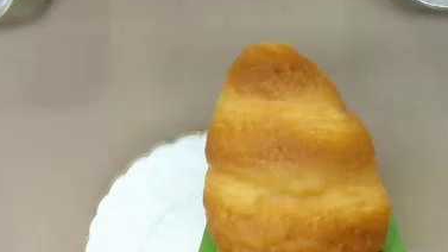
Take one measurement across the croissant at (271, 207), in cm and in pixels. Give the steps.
Real size ≈ 5.0 cm
Opposite edges: (204, 207), (389, 207)
Apparent size = 389 - 204 = 185 px
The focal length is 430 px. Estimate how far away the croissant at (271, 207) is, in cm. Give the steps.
Depth = focal length × real size / apparent size = 430 × 5.0 / 185 = 11.6 cm
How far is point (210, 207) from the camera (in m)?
0.11
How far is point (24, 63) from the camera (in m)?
0.28
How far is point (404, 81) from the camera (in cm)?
26.7
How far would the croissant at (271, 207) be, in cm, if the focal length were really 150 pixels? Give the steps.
Depth = focal length × real size / apparent size = 150 × 5.0 / 185 = 4.1 cm
